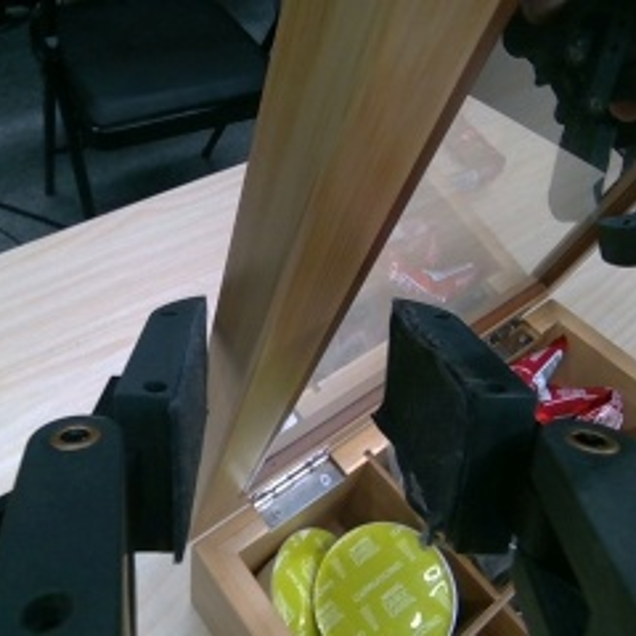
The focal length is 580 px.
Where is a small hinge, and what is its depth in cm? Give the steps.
Pixel: (316, 475)
Edges: (260, 515), (331, 464)
Size in the image = √((331 − 260)² + (515 − 464)²) = 87 px
True size ≈ 3.6 cm
Distance = focal length × true size / size in the image = 580 × 3.6 / 87 = 24.0 cm
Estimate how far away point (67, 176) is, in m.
1.46
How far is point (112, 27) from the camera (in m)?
1.07
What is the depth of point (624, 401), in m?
0.28
